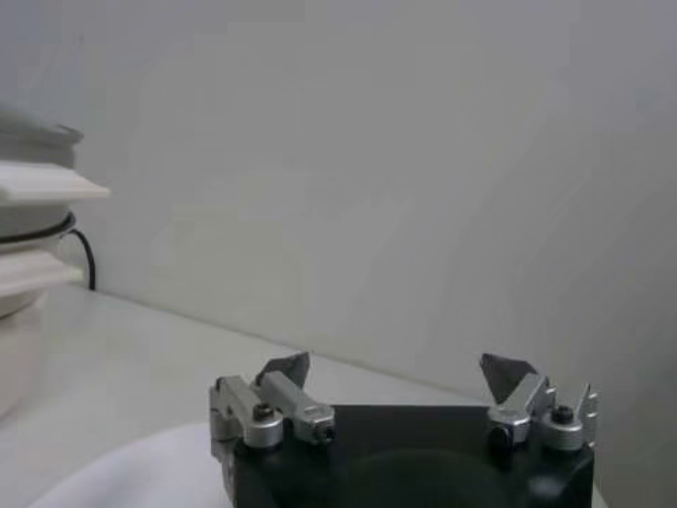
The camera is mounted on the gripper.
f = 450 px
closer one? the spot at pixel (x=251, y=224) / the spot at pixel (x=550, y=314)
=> Looks like the spot at pixel (x=550, y=314).
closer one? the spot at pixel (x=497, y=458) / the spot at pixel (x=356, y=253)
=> Looks like the spot at pixel (x=497, y=458).
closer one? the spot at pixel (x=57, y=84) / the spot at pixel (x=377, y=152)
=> Looks like the spot at pixel (x=377, y=152).
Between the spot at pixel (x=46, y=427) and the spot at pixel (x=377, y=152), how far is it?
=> Straight line: 41.8 cm.
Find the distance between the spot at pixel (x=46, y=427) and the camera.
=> It's roughly 37.1 cm from the lens.
